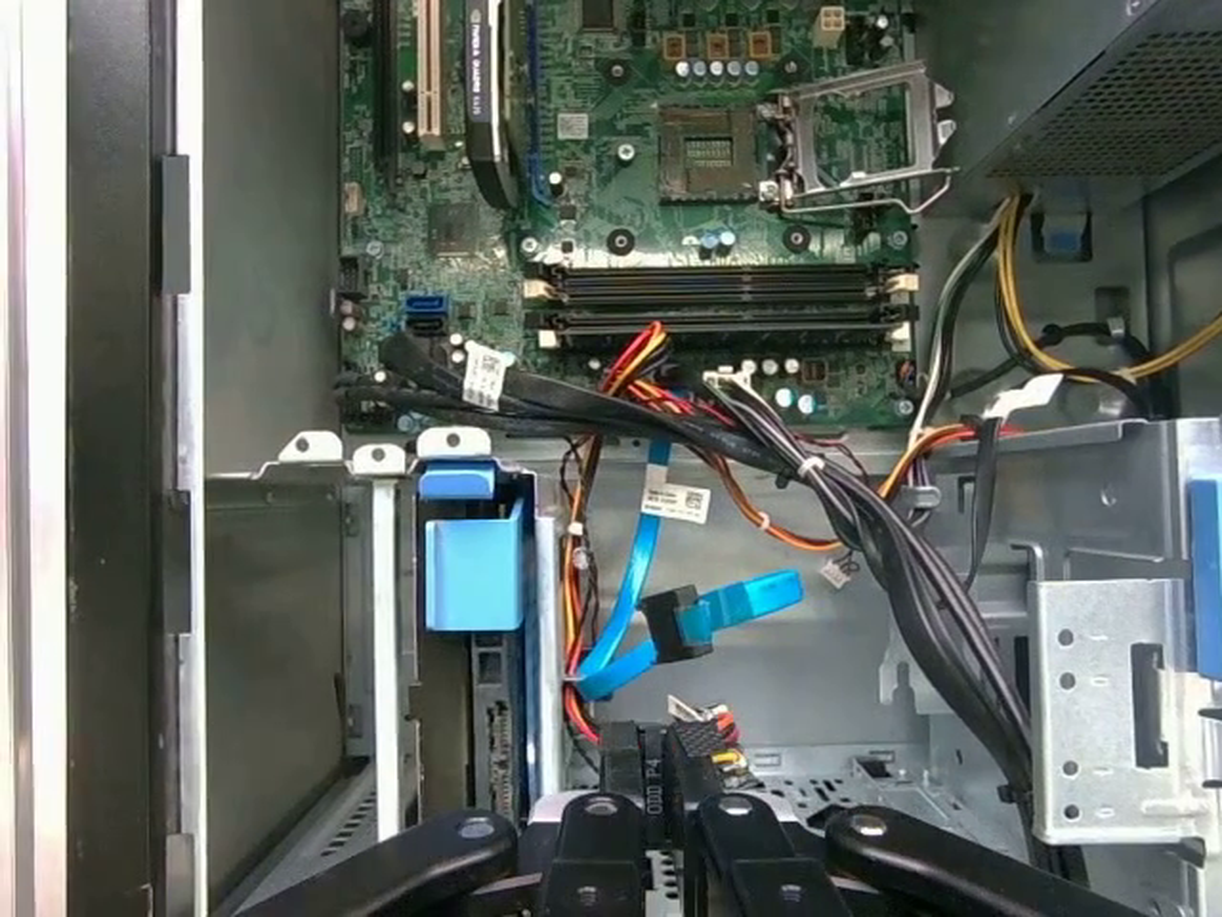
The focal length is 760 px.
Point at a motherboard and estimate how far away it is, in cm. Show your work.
Position in the image: (575, 170)
Opposite edges: (342, 214), (909, 214)
Apparent size = 909 - 342 = 567 px
Actual size: about 24.2 cm
Depth = focal length * actual size / apparent size = 760 * 24.2 / 567 = 32.4 cm
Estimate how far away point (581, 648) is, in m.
0.262
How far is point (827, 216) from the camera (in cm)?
32.4
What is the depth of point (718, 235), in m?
0.323
